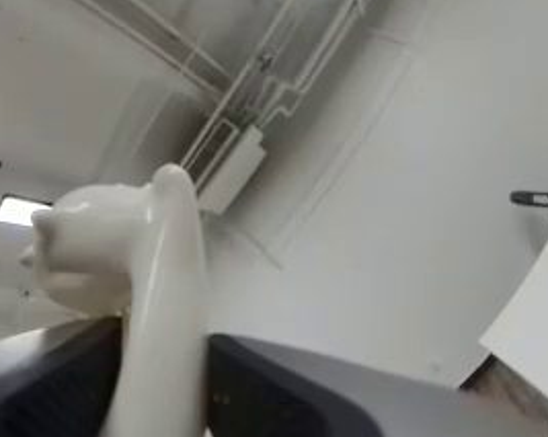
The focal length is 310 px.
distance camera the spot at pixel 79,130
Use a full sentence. By my estimate, the spot at pixel 79,130 is 2.14 metres from the camera.
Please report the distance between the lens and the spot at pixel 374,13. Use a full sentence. The estimated depth of the spot at pixel 374,13 from the camera is 3.24 metres.
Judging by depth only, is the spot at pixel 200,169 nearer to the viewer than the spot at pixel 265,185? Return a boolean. True
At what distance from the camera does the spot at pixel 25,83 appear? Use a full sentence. From the lens, the spot at pixel 25,83 is about 1.57 metres away.
